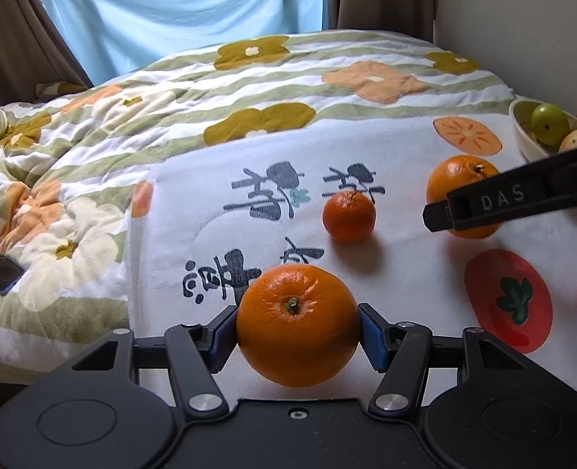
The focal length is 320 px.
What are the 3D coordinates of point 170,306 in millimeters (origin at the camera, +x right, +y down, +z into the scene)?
(-79, 48, 197)

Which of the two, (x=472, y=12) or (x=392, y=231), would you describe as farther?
(x=472, y=12)

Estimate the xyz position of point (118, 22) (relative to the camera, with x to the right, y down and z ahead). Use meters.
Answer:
(-0.793, -0.980, 1.054)

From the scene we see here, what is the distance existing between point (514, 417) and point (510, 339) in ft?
0.51

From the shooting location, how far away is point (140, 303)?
19.6 centimetres

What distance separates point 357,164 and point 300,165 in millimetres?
51

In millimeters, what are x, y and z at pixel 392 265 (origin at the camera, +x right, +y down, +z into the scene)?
(71, 21, 208)

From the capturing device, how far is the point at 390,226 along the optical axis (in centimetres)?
23.0

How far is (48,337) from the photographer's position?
0.39 meters

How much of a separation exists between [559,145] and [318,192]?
1.030 feet

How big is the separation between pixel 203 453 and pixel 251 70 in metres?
1.01

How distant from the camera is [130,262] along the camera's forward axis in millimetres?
213

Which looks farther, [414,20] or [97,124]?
[414,20]

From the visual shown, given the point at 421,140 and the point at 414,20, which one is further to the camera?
the point at 414,20

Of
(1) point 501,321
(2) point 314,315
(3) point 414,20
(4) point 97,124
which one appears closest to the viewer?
(2) point 314,315

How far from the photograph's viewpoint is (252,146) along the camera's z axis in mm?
308

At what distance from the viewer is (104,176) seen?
2.117 feet

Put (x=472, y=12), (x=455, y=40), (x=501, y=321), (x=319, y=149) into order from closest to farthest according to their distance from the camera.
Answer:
(x=501, y=321) < (x=319, y=149) < (x=472, y=12) < (x=455, y=40)

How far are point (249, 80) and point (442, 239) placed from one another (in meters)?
0.80

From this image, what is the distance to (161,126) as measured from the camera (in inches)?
28.88

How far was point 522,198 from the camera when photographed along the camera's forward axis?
0.09m

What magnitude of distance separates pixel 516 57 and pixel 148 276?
132.9 cm

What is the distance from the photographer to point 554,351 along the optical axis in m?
0.15
